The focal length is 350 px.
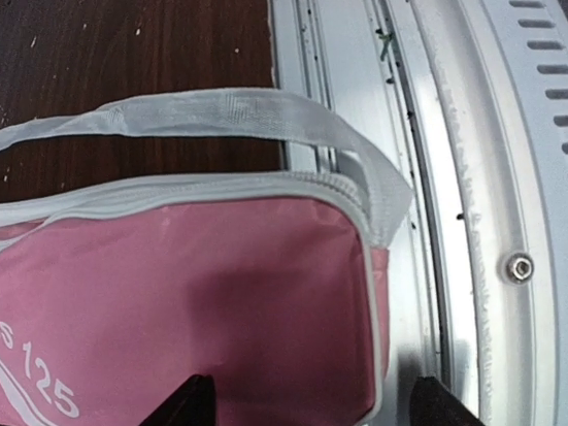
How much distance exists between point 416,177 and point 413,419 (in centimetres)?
7.7

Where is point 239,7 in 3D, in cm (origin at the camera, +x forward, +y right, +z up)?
(14.0, -2.2, 9.4)

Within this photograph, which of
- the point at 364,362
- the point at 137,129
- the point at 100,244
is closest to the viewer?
the point at 364,362

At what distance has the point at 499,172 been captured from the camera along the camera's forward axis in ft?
0.33

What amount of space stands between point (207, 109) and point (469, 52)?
0.10 meters

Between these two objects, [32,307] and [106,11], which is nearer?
[32,307]

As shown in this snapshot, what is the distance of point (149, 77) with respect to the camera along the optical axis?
0.486ft

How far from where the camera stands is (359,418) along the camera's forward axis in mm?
94

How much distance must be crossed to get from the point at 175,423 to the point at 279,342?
1.59 inches

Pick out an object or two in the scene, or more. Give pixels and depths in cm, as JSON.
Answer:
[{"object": "metal rail", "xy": [455, 165], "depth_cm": 10.5}, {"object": "loose white strap", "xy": [176, 113], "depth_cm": 13.8}]

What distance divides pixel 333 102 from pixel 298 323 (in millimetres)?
77

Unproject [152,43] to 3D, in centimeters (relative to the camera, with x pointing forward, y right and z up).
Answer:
(15.2, -6.7, 8.4)

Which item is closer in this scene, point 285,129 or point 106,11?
point 285,129

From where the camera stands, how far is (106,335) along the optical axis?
11.1cm

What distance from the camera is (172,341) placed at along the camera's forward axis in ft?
0.35

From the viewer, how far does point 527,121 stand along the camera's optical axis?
9.9cm

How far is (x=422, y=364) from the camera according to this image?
0.329ft

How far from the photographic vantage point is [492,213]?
0.10 meters
